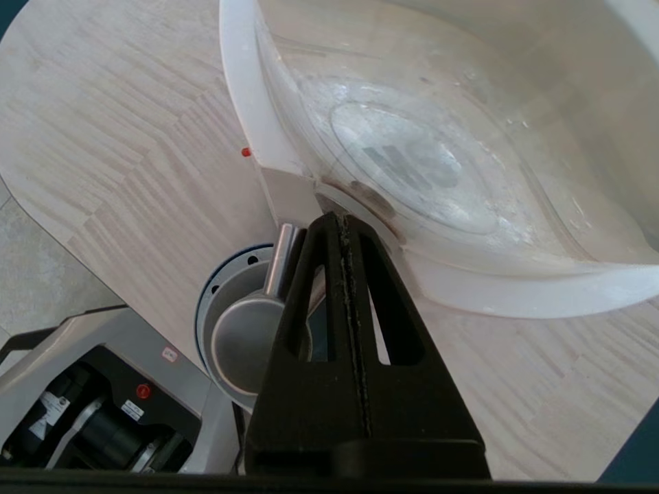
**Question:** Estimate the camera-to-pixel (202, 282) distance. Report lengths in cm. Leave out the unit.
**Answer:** 36.9

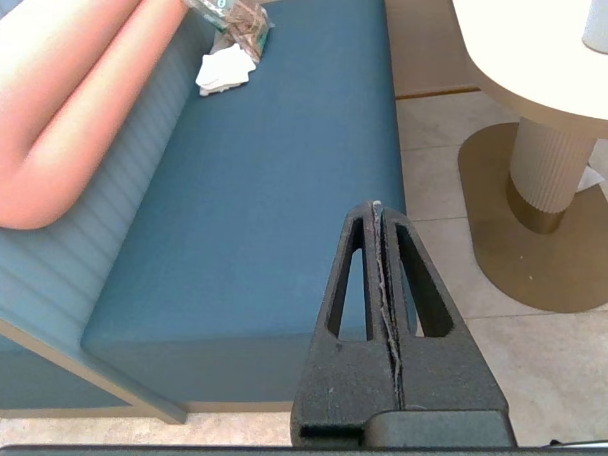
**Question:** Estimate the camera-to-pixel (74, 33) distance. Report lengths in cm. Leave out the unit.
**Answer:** 61.9

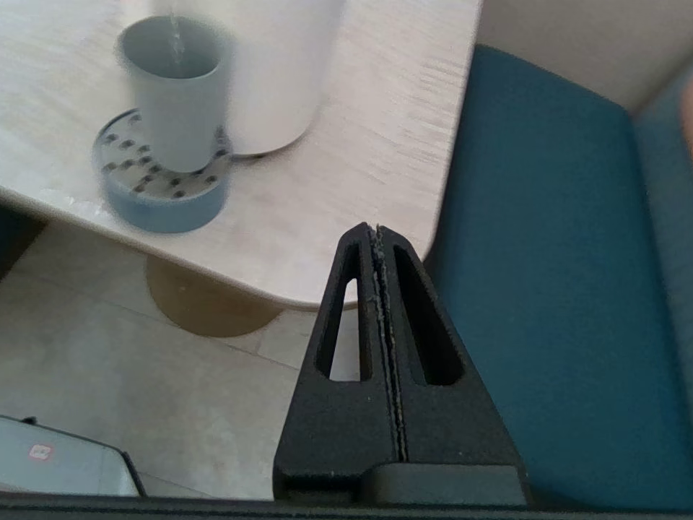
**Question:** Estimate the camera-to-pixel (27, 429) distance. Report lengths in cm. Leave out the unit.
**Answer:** 73.5

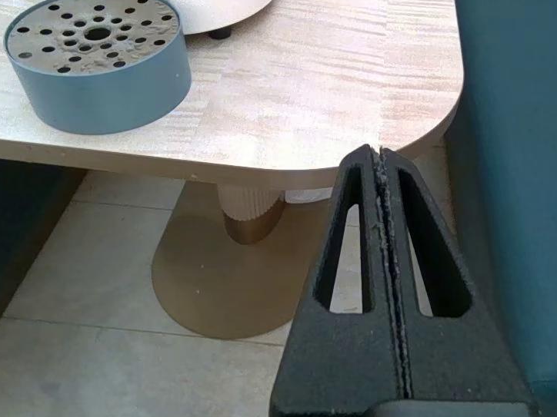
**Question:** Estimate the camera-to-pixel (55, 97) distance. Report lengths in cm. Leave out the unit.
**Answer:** 32.9

